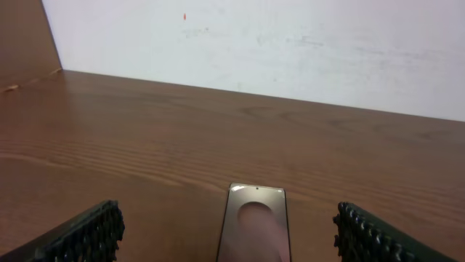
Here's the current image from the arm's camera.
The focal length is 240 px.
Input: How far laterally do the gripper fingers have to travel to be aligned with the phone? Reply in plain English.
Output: The lateral move that lines the hand up with the phone is 2.4 cm to the right.
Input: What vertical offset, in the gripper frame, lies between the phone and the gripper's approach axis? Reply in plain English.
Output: In the wrist view, the vertical jog that puts the tool tip in line with the phone is 15.5 cm down.
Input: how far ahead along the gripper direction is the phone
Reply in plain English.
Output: Depth-wise, along the approach, the phone lies in front of the fingers by 11.4 cm.
